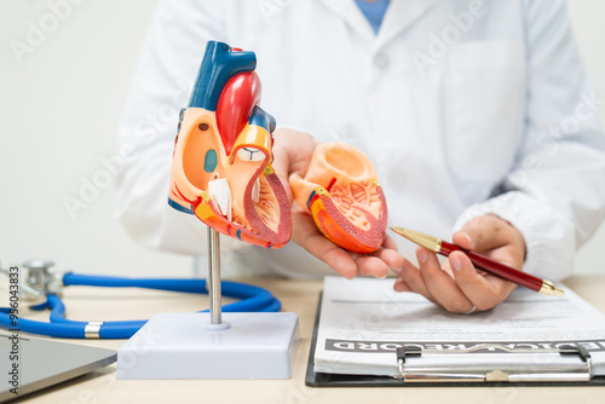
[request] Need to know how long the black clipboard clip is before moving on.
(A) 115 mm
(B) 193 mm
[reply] A
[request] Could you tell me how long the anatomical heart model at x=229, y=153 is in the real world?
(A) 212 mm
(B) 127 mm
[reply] B
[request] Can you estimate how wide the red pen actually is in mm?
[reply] 9 mm
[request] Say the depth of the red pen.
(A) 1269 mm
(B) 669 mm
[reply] B
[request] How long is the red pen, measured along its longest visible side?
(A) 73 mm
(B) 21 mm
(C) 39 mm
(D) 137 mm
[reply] D
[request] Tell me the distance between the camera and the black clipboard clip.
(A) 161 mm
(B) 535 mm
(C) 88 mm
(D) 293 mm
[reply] B
